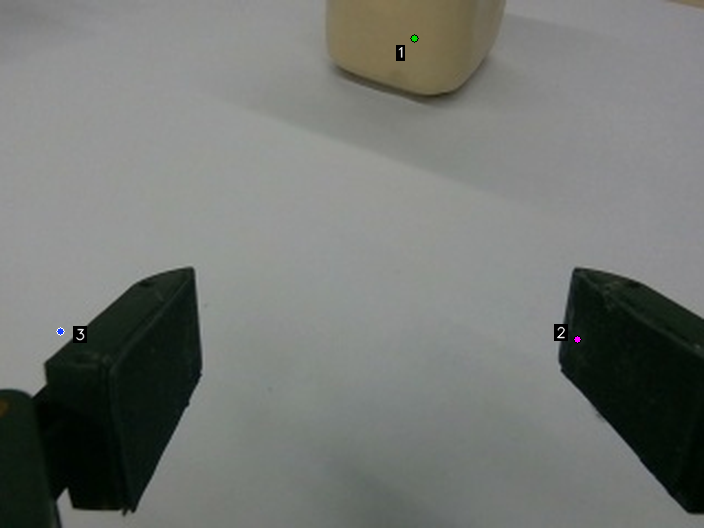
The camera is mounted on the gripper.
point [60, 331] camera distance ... 16.7 cm
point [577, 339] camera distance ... 9.5 cm
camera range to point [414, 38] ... 23.3 cm
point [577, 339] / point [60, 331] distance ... 16.5 cm
